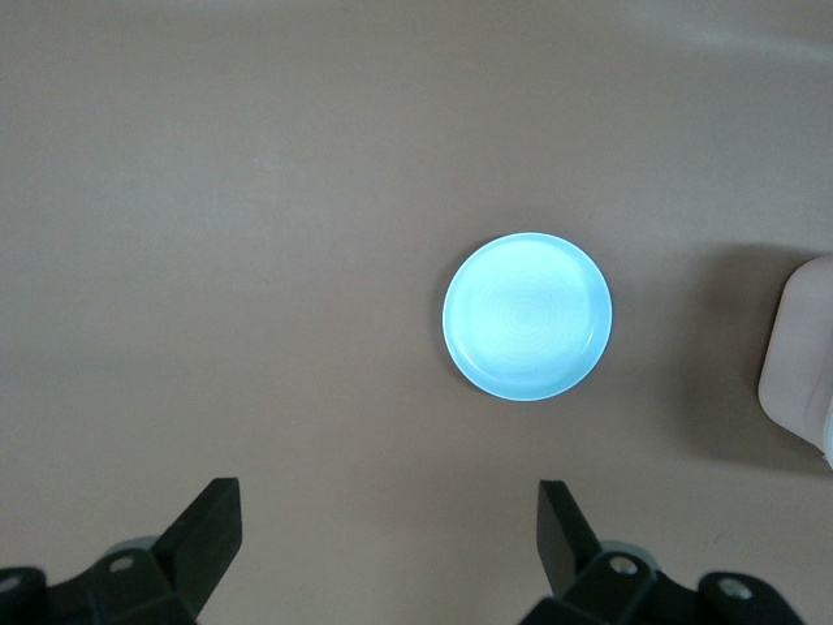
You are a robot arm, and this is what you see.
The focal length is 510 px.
Please check if the blue plate at column 527, row 311's width goes beyond 8.3 cm. (Y/N)
Answer:
Y
Quick one: depth of the blue plate at column 527, row 311?
Answer:
Its depth is about 56.1 cm.
